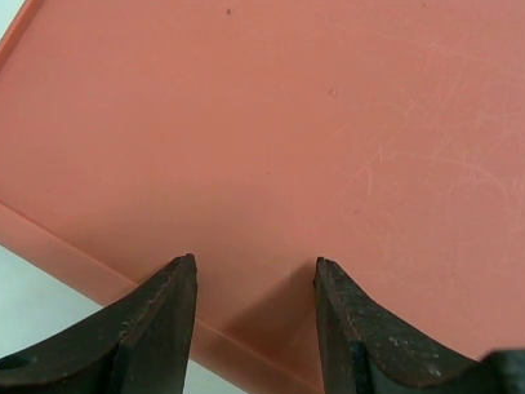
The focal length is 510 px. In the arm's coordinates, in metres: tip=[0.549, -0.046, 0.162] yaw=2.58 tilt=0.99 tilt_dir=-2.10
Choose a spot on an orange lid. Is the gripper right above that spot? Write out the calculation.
Orange lid: at (338, 128)
Where the gripper would land: (256, 269)
Offset right in the picture ~ 0.025 m
Offset up in the picture ~ 0.043 m
Picture right, in the arm's axes = (cos(yaw), sin(yaw)) = (cos(2.58), sin(2.58)) = (-0.846, 0.533)
Picture up, in the arm's axes = (-sin(yaw), cos(yaw)) = (-0.533, -0.846)
Move = offset right * picture right + offset up * picture up = 0.025 * (-0.846, 0.533) + 0.043 * (-0.533, -0.846) = (-0.044, -0.023) m
New position = tip + move = (0.549, -0.046) + (-0.044, -0.023) = (0.505, -0.069) m
Length of the move = sqrt((-0.044)**2 + (-0.023)**2) = 0.050 m
Lined up (within 0.02 m)? 0.050 >= 0.02, so no
